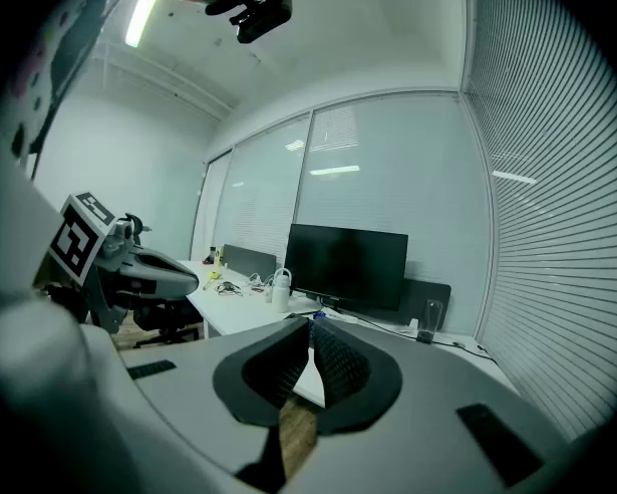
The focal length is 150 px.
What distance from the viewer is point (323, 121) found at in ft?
3.641

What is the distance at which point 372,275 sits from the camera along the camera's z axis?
674mm

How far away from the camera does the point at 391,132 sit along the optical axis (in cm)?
80.5

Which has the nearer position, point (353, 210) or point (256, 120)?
point (353, 210)

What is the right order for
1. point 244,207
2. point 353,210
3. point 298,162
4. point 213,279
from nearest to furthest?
point 353,210
point 213,279
point 298,162
point 244,207

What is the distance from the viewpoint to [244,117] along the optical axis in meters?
1.912

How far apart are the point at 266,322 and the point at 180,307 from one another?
2.543ft

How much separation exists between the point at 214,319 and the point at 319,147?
4.378 feet

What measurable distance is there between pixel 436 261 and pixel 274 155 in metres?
1.607

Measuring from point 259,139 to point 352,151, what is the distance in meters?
1.279

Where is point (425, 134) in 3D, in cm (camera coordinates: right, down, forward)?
(75.6, -73.2, 68.3)

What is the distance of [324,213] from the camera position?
1.017 meters

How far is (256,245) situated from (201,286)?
608 mm

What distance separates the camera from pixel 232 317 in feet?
1.876

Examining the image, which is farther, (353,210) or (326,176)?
(326,176)

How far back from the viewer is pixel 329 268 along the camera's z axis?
74.7cm

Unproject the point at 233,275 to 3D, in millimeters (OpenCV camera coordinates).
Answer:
(-664, 253, 1251)

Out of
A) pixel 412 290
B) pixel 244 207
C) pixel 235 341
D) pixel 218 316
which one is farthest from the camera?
pixel 244 207

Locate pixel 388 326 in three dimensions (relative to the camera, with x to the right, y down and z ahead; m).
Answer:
(0.399, 0.401, 0.651)

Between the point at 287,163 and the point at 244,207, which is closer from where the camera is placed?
the point at 287,163

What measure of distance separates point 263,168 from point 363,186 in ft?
3.528

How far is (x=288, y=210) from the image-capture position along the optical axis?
1180mm

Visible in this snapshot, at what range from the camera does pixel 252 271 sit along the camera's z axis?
1248mm
